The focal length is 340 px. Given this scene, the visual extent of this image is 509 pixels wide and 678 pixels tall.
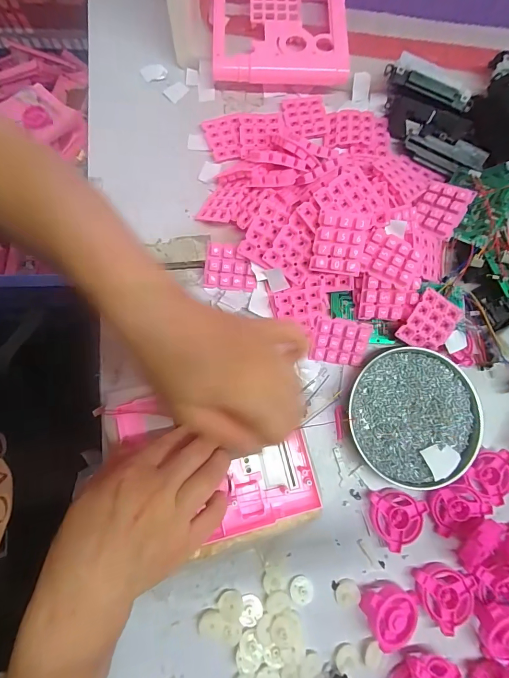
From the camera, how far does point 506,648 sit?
1.063ft

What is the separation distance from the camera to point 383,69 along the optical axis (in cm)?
41.0

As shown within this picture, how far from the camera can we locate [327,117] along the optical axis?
415 mm

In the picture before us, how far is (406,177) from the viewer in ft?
1.255

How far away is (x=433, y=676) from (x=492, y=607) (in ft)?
0.264

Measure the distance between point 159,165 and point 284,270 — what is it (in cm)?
31.2

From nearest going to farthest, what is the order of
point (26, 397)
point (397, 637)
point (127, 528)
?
point (127, 528) < point (397, 637) < point (26, 397)

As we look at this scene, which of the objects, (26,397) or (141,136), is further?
(141,136)

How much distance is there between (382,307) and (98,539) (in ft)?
1.028

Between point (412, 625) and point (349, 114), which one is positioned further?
point (349, 114)

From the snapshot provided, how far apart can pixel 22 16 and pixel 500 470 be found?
4.654 feet

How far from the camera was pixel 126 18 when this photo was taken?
47.3 cm

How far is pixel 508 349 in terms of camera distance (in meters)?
0.357

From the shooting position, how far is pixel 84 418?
421 millimetres

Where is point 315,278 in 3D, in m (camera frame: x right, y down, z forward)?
(0.064, -0.065, 0.360)

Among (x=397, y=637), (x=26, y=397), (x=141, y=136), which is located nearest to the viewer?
(x=397, y=637)

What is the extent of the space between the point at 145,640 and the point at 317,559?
173mm

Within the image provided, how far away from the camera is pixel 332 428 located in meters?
0.365

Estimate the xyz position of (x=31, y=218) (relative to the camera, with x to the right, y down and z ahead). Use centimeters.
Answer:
(-16.0, -8.7, 24.3)

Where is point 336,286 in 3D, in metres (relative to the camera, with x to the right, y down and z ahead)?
(0.086, -0.056, 0.359)

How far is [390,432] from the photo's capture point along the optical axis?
35.7 cm

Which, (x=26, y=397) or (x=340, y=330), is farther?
(x=26, y=397)

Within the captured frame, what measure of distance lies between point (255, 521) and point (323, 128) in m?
0.440
